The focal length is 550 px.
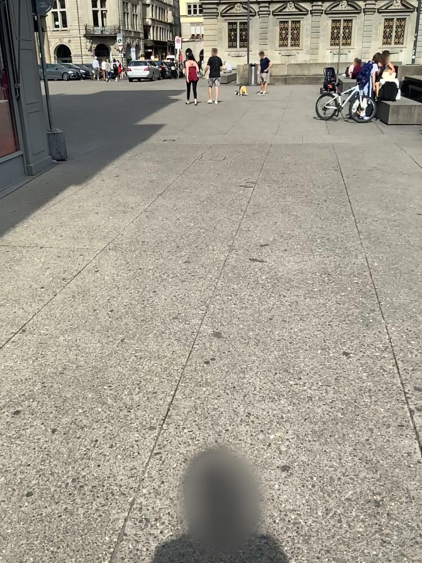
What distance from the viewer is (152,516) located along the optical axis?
2.02 meters

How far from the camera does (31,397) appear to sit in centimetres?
276

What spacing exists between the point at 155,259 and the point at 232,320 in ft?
4.31

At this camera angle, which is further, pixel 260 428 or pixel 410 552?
pixel 260 428

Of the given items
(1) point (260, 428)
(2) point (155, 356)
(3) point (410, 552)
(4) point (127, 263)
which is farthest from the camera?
(4) point (127, 263)

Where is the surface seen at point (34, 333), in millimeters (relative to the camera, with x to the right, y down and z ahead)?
(-1121, 330, 3452)

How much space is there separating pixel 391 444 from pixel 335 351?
2.75 ft

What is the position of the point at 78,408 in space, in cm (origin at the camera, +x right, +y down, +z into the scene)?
(-65, 62, 266)

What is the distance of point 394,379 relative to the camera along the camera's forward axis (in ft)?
9.39

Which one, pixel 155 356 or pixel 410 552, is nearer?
pixel 410 552

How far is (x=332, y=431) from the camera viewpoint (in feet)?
8.15

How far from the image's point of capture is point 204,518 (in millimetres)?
2006

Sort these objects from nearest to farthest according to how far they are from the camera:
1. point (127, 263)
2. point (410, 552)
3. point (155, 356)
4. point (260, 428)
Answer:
point (410, 552) → point (260, 428) → point (155, 356) → point (127, 263)

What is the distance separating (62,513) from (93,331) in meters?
1.54

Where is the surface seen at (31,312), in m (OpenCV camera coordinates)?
(-1.23, 0.22, 3.74)

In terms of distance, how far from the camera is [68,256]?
4746 mm

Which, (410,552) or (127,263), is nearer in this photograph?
(410,552)

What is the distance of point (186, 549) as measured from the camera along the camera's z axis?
6.13 feet

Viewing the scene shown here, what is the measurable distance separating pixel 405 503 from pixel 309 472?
37 centimetres

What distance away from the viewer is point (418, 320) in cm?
354

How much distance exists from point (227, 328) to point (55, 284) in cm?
152

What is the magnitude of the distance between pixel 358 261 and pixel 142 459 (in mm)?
2875

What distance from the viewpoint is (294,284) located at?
4094mm
